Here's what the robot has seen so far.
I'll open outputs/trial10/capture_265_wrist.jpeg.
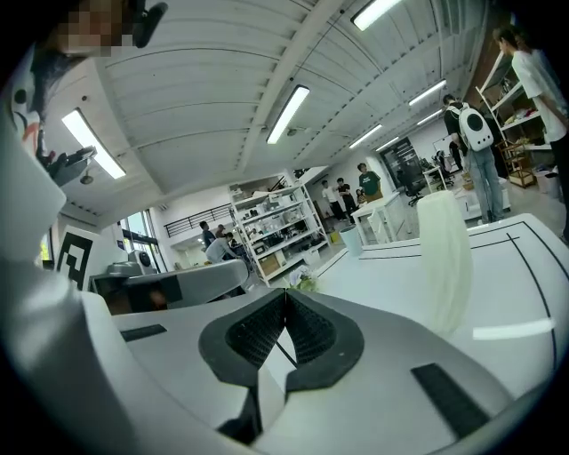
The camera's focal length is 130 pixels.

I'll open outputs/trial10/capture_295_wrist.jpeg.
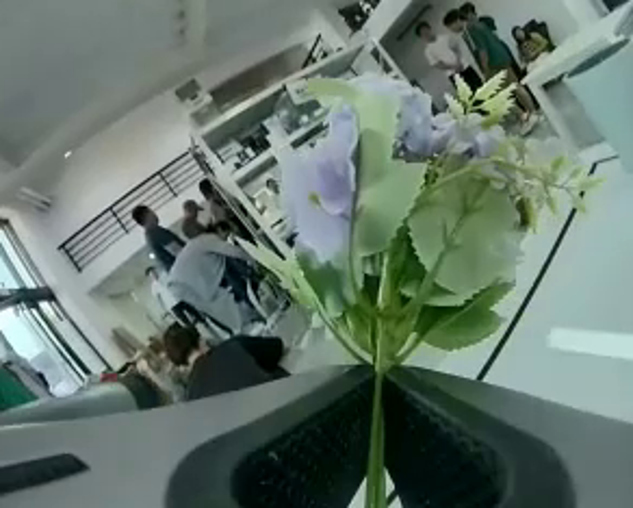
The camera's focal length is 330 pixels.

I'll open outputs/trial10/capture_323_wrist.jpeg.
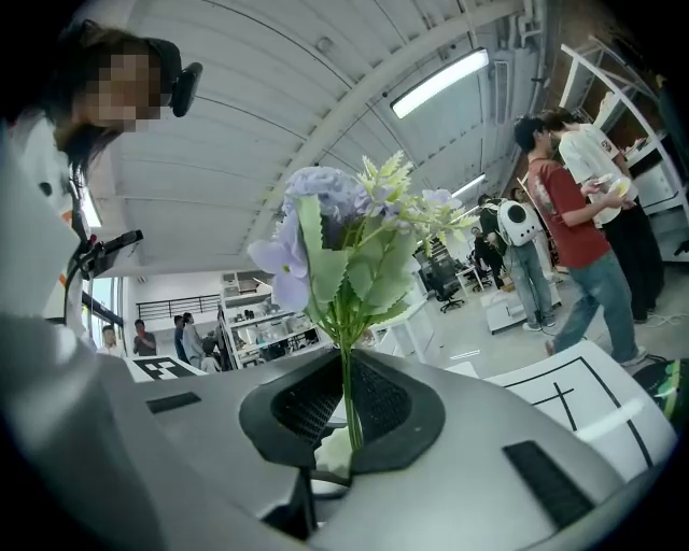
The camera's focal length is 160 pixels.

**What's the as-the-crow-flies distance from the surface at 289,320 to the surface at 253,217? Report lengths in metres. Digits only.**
1.84

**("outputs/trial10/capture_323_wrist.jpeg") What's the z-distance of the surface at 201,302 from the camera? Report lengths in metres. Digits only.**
6.11

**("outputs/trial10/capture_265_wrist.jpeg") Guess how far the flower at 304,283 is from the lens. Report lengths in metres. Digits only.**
0.40

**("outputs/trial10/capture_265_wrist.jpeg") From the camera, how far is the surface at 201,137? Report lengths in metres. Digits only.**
1.78

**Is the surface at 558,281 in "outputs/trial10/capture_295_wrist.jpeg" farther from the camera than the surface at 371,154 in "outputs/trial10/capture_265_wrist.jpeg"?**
Nope

